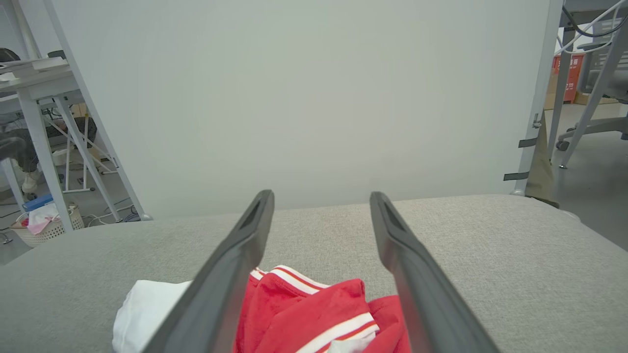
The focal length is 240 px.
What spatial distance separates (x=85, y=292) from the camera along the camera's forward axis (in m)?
0.33

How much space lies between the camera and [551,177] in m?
0.78

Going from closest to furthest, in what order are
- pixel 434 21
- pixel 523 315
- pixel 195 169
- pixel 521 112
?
pixel 523 315 → pixel 434 21 → pixel 521 112 → pixel 195 169

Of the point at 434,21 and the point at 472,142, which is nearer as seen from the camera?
the point at 434,21

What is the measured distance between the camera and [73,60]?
24.90 inches

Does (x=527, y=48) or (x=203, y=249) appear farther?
(x=527, y=48)

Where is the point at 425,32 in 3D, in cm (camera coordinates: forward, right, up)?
(53.2, 25.2, 32.4)

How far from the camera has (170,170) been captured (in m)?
0.75

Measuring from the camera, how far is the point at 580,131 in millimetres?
1224

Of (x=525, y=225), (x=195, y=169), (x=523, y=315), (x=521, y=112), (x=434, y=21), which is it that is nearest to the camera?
(x=523, y=315)

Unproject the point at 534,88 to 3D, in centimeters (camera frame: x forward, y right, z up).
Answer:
(55.6, 53.1, 20.9)

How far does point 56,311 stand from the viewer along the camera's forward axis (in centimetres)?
29.9

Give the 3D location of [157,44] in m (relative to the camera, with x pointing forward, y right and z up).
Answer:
(0.595, -0.396, 0.334)

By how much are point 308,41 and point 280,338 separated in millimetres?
582

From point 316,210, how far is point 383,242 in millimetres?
400

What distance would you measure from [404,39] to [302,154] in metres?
0.37

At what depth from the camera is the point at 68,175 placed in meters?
2.15

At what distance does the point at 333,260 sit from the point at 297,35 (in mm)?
506

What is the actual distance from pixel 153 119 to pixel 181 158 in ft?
0.43

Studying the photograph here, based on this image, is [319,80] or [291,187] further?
[291,187]

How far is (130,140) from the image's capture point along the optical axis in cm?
72.0

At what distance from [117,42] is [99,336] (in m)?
0.69

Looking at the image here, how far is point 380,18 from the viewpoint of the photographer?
1.736 feet
